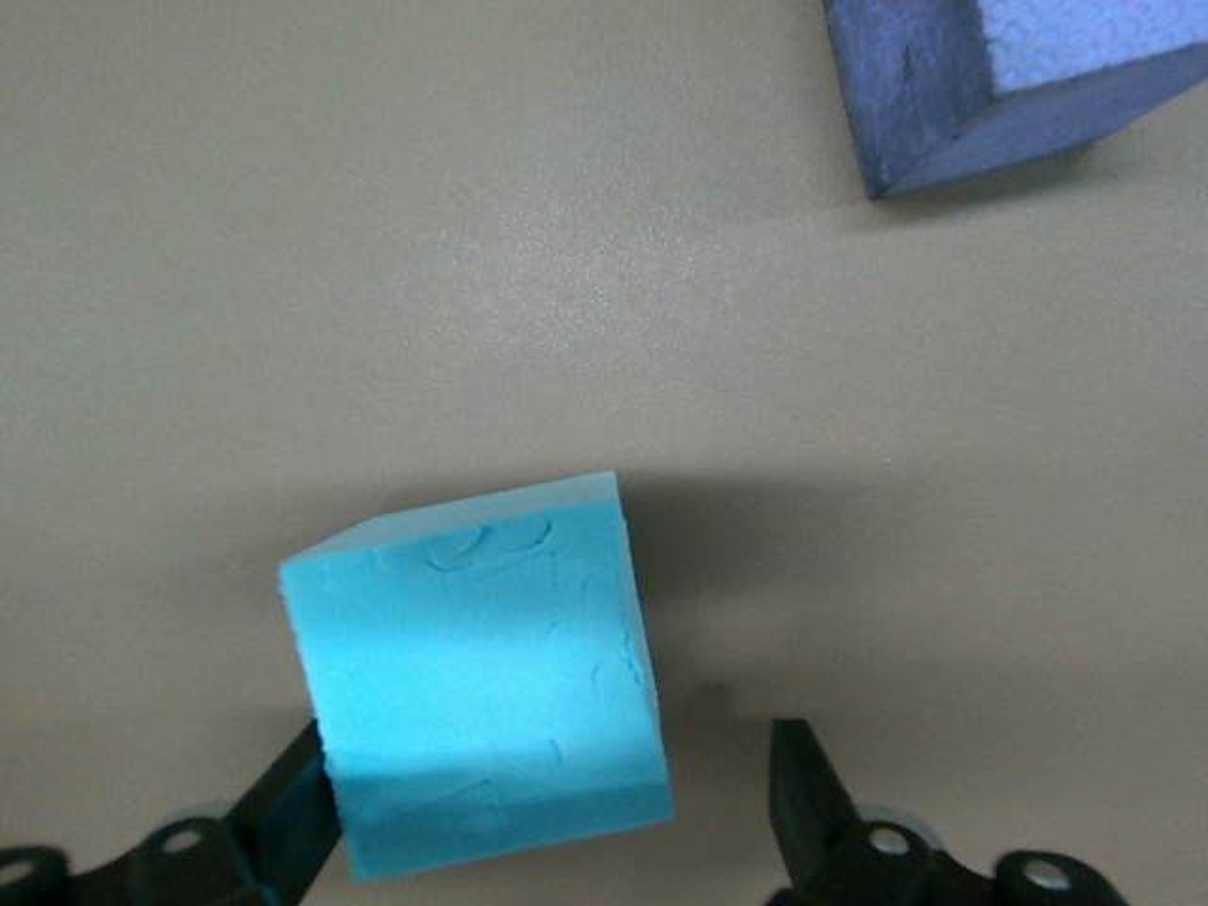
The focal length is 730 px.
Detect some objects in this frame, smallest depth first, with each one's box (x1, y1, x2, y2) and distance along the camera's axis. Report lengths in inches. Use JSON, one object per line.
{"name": "light blue foam cube", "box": [279, 474, 672, 880], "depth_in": 5.0}
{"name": "dark blue block", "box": [825, 0, 1208, 196], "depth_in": 5.5}

